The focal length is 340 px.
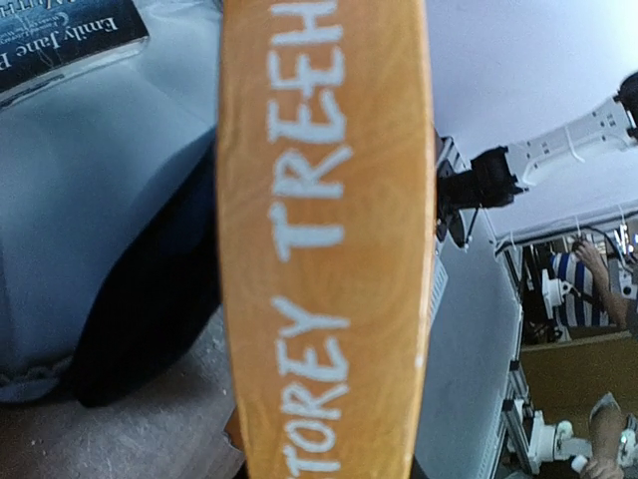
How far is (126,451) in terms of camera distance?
0.155 meters

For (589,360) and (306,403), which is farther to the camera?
(589,360)

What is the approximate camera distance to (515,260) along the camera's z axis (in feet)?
3.020

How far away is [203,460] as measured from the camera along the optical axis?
0.619 feet

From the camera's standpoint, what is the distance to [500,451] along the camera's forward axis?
586 millimetres

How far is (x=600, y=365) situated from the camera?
1962mm

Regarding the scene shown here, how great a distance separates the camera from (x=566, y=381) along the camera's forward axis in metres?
2.080

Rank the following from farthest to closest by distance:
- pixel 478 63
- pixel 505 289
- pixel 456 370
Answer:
pixel 505 289 > pixel 478 63 > pixel 456 370

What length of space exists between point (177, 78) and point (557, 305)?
1.537 meters

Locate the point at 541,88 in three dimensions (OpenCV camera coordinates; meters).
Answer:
(0.431, -0.324, 0.526)

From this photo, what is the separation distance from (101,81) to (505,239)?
836 mm

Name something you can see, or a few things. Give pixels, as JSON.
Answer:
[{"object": "dark book", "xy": [60, 35]}]

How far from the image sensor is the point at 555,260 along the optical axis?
129.3cm

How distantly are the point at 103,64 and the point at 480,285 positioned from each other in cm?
67.4

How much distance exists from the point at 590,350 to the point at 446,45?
2.830m

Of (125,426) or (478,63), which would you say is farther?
(478,63)

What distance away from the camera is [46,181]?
0.141 metres

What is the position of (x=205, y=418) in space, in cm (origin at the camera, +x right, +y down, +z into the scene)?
(-8.3, 11.5, 20.0)
